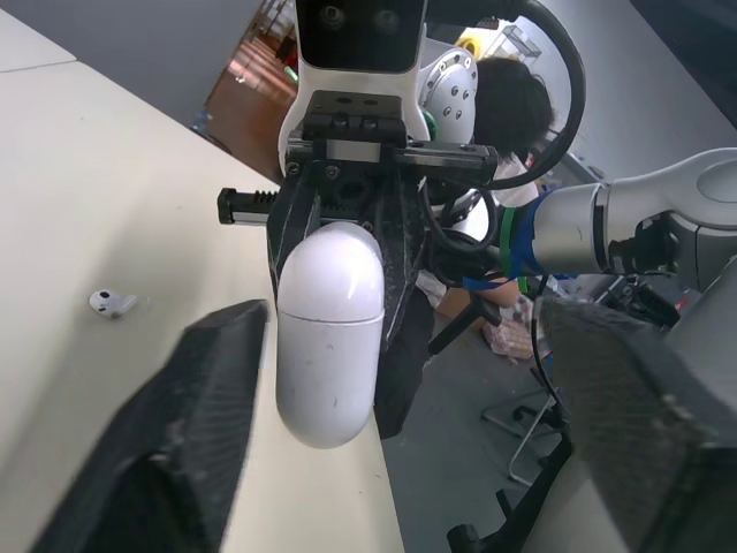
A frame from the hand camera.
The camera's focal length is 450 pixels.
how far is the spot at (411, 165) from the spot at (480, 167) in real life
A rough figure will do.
1 in.
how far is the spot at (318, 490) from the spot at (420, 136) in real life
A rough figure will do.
8 in.
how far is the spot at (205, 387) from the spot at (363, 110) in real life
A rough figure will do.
5 in.
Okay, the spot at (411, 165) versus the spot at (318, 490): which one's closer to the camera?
The spot at (411, 165).
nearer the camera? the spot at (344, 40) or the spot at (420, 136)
The spot at (344, 40).
